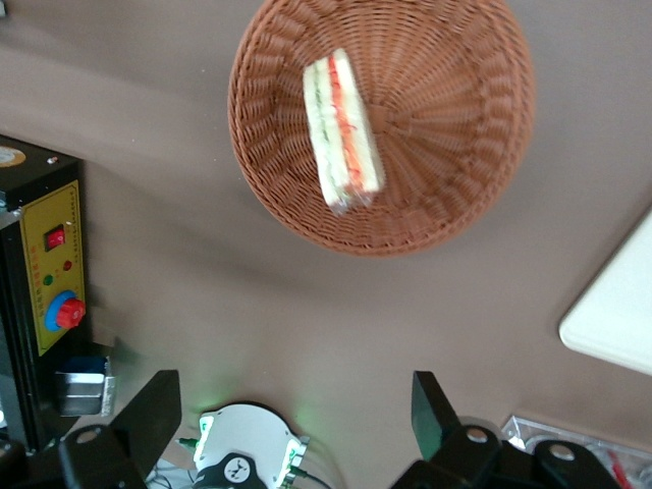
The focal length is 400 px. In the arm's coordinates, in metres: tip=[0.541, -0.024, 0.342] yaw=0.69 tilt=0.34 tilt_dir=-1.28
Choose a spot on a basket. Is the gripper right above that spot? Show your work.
Basket: pixel (442, 66)
Going straight down, the gripper lands at: (345, 200)
Offset right in the picture: about 0.086 m
Offset up in the picture: about 0.103 m
Picture right, in the arm's axes = (cos(yaw), sin(yaw)) = (cos(0.69), sin(0.69)) = (0.771, 0.637)
Picture up, in the arm's axes = (-sin(yaw), cos(yaw)) = (-0.637, 0.771)
Move = offset right * picture right + offset up * picture up = 0.086 * (0.771, 0.637) + 0.103 * (-0.637, 0.771) = (0.001, 0.134) m
Goal = tip + move = (0.541, -0.024) + (0.001, 0.134) = (0.542, 0.110) m
Length of the move = sqrt(0.001^2 + 0.134^2) = 0.134 m
Lined up (within 0.02 m)? 0.134 >= 0.02, so no
